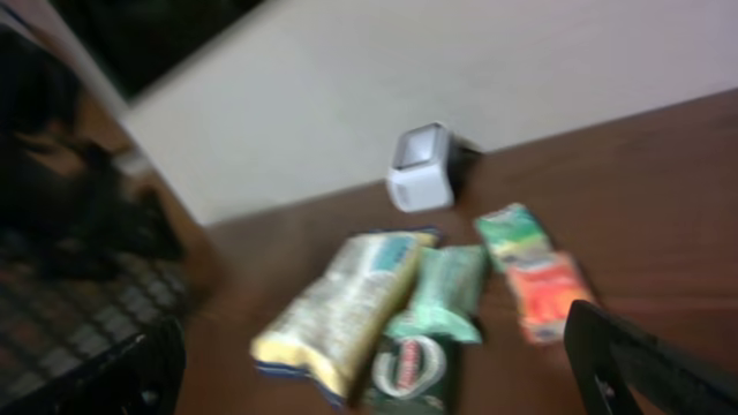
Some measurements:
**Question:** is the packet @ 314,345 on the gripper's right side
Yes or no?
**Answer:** no

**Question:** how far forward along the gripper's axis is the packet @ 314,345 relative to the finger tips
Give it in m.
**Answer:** 0.182 m

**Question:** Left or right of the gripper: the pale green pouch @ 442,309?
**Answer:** right

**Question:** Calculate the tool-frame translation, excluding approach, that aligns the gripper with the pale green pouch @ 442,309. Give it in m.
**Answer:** 0.064 m to the right, then 0.140 m down

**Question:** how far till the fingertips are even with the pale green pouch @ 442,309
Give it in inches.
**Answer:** 7.1 in

